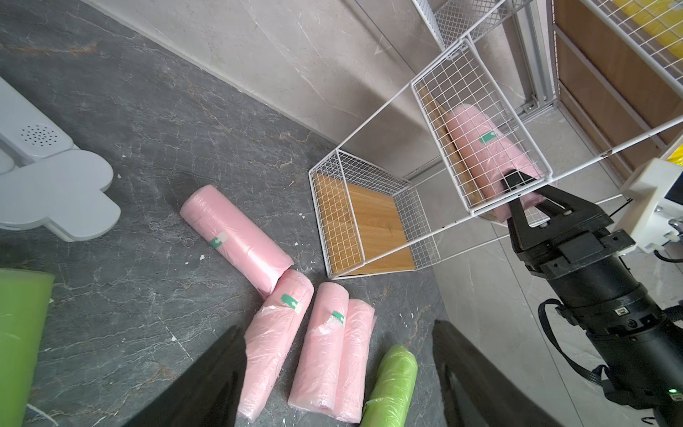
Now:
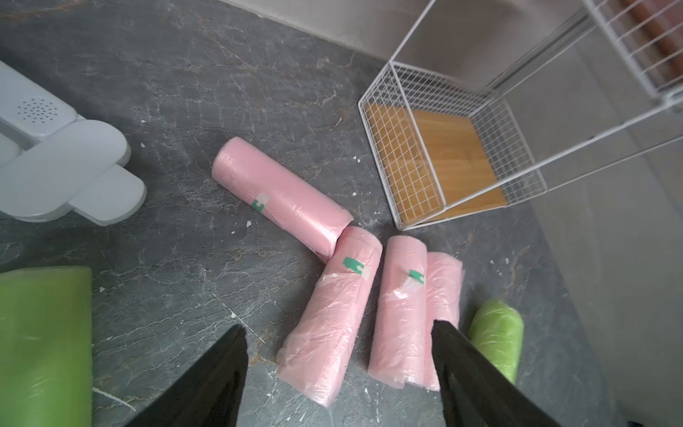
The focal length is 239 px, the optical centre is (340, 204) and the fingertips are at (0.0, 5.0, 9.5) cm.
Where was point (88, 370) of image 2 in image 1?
[33, 374]
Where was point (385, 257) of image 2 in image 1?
[315, 299]
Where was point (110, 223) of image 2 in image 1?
[78, 240]
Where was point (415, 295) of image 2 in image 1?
[335, 332]
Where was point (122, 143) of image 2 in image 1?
[109, 173]
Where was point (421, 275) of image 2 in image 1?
[341, 316]
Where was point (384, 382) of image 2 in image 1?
[301, 408]
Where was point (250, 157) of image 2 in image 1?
[218, 201]
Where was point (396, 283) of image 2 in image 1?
[321, 320]
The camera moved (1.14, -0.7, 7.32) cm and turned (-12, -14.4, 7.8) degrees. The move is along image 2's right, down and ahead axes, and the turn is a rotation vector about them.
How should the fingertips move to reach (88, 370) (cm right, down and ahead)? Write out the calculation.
In image 1: (33, 374)
Lens distortion: small
With the camera's turn undone = (33, 374) rotated by (12, 14.4, -7.8) degrees = (190, 306)
Parallax in x = 190 - 88 = 102 px
Pixels from centre = 190 - 340 = -150 px
Depth = (focal length * move right - pixels from centre * move ahead) / parallax = (239 * 1.14 - (-150) * 7.32) / 102 = (272.46 - (-1098)) / 102 = 1370.46 / 102 = 13.4 cm
Right of the camera: about -14.1 cm
Down from the camera: about 8.8 cm
From the fingertips = (right, down, depth) - fingertips = (-14.1, 8.8, 13.4) - (0.0, 5.0, 9.5) = (-14.1, 3.8, 3.9) cm
Is that point where the fingertips would close? no
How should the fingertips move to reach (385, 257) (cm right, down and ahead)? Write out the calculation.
In image 1: (315, 299)
Lens distortion: small, but non-square pixels can throw off triangulation
Estimated depth: about 28.2 cm
Right of the camera: about 5.3 cm
Down from the camera: about 5.8 cm
From the fingertips = (right, down, depth) - fingertips = (5.3, 5.8, 28.2) - (0.0, 5.0, 9.5) = (5.3, 0.8, 18.7) cm
Is that point where the fingertips would close? no
